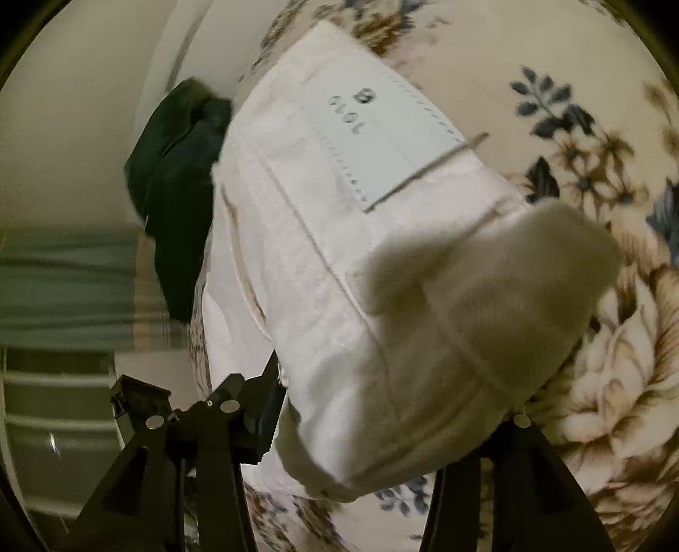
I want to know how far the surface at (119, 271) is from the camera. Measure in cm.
Looks like 131 centimetres.
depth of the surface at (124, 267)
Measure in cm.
It's 134 centimetres away.
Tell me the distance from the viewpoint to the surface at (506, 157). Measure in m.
0.11 metres from the camera.
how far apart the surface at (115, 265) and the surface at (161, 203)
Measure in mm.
That's roughly 1073 millimetres.
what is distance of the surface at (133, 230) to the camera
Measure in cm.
That's 135 centimetres.
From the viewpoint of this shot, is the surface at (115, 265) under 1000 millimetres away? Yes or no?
no
